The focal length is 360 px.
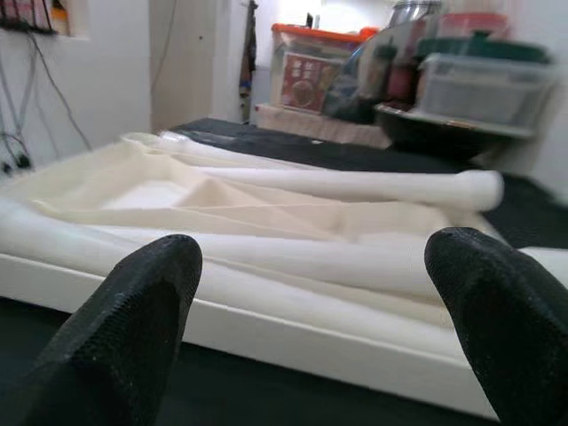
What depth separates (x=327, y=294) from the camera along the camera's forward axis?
252mm

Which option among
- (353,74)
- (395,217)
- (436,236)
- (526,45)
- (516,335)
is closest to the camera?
(516,335)

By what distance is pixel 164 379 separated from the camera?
0.243 feet

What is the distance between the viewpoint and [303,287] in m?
0.254

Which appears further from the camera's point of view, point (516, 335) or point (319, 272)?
point (319, 272)

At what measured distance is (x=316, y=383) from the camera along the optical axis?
0.220 metres

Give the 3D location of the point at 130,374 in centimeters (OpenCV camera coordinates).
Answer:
(-2.8, 3.0, 6.4)

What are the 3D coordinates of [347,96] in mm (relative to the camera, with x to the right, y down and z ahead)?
(213, -381, 1249)

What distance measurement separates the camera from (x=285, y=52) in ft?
4.187

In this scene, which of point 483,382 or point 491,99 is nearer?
point 483,382

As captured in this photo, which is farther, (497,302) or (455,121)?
(455,121)

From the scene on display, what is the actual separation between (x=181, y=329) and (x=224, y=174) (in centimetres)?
36.0

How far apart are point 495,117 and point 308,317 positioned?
0.863 m

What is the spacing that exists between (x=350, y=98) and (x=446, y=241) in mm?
1231

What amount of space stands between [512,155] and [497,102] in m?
0.143

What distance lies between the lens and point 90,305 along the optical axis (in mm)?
64

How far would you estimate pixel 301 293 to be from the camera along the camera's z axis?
0.243 meters

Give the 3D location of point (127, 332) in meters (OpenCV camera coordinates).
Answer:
(-0.028, 0.022, 0.064)

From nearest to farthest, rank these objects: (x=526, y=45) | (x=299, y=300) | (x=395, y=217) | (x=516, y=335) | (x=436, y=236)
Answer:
(x=516, y=335), (x=436, y=236), (x=299, y=300), (x=395, y=217), (x=526, y=45)

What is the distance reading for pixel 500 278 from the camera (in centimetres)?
7.2

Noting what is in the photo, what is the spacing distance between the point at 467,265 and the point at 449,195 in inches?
15.35

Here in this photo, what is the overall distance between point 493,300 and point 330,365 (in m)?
0.156

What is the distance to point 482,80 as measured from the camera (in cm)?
85.4
